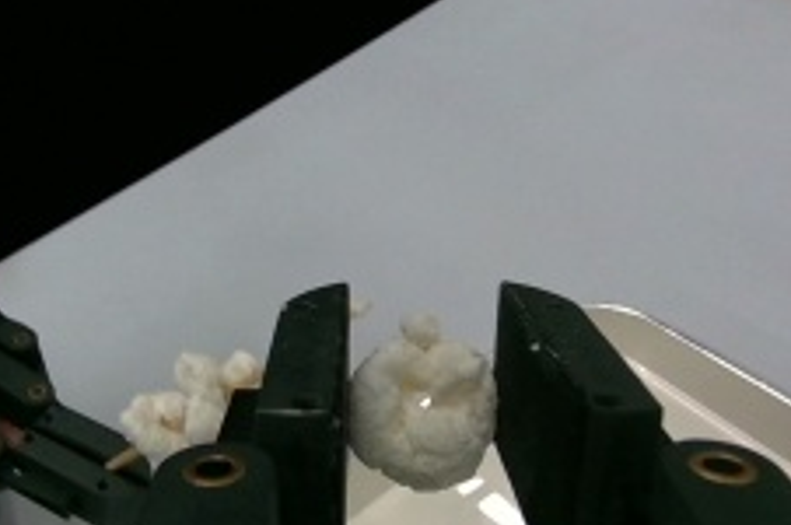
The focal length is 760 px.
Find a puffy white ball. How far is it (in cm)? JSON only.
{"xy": [421, 411], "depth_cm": 8.4}
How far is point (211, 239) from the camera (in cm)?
43.7
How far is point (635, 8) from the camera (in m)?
0.454
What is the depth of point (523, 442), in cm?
8.8
